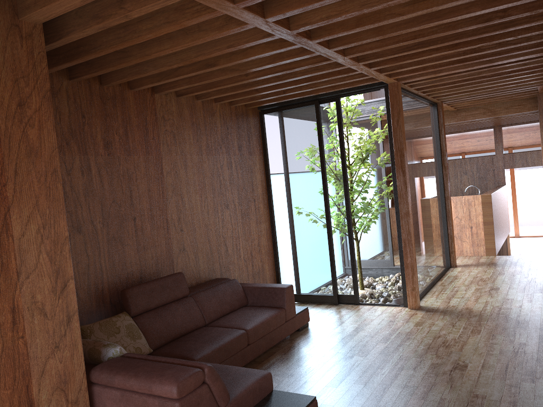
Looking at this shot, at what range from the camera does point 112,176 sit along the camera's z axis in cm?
363

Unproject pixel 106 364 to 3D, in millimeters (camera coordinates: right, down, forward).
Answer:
(-900, 829, 2454)

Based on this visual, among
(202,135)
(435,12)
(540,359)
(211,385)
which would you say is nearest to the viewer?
(211,385)

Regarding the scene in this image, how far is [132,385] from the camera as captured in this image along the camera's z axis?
2263 millimetres

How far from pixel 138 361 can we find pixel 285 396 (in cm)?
86

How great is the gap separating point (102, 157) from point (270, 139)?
2.32m

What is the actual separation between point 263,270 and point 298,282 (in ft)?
1.47

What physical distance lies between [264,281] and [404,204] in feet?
5.91

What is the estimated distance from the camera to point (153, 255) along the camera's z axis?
3.95 meters

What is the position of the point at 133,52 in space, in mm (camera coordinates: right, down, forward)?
(-933, -986, 3020)

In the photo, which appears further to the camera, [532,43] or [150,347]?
[532,43]

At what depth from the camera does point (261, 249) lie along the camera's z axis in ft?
17.6

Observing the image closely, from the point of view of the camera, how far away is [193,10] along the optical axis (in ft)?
7.89

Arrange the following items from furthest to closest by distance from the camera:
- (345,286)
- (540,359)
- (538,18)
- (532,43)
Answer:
1. (345,286)
2. (532,43)
3. (540,359)
4. (538,18)

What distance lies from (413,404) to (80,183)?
8.80ft

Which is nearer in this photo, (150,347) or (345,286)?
(150,347)

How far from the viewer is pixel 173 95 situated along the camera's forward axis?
4282mm

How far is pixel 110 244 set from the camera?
3.58m

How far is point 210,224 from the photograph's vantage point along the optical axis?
462 cm

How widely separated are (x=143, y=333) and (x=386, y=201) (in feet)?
14.9

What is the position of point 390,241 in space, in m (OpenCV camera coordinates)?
(1.65, 0.52, 7.00)

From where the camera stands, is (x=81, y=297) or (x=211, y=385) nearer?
(x=211, y=385)

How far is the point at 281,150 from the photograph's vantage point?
543 cm
